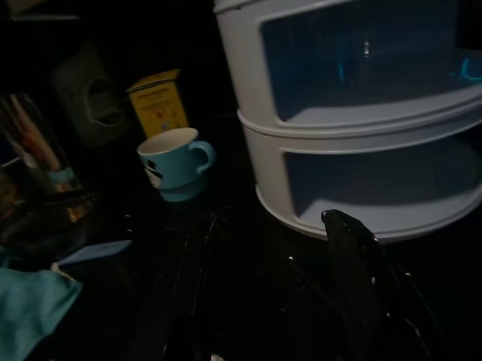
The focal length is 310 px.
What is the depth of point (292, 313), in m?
0.228
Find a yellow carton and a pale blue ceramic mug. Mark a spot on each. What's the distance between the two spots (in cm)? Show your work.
Yellow carton: pixel (158, 102), depth ~ 44.5 cm
Pale blue ceramic mug: pixel (175, 161), depth ~ 39.0 cm
Gap in the image plane ~ 9.6 cm
Depth gap = 44.5 - 39.0 = 5.5 cm
Straight-line distance = sqrt(gap in the image plane**2 + depth gap**2) = sqrt(9.6**2 + 5.5**2) = 11.1 cm
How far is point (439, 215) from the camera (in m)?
0.258
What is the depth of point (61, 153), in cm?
41.1
